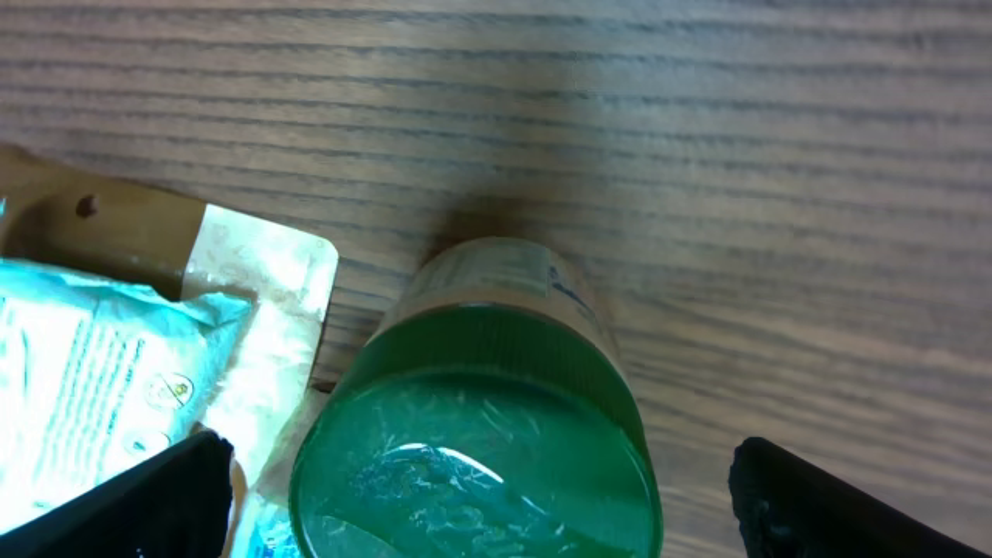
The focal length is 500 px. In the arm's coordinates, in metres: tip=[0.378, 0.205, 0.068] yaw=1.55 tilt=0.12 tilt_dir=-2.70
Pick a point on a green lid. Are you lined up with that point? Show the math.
Green lid: at (473, 456)
Where the gripper would land: (490, 461)
Gap right in the image ≈ -0.001 m
Gap up in the image ≈ 0.012 m
Image right, in the arm's axes = (cos(yaw), sin(yaw)) = (cos(1.55), sin(1.55)) = (0.021, 1.000)
Image up, in the arm's axes = (-sin(yaw), cos(yaw)) = (-1.000, 0.021)
Move = gap right · image right + gap up · image up = -0.001 · (0.021, 1.000) + 0.012 · (-1.000, 0.021) = (-0.012, -0.001) m
Target = tip + move = (0.378, 0.205) + (-0.012, -0.001) = (0.366, 0.204) m
Distance to move = √((-0.012)² + (-0.001)²) = 0.012 m
Lined up (within 0.02 m)? 0.012 < 0.02, so yes
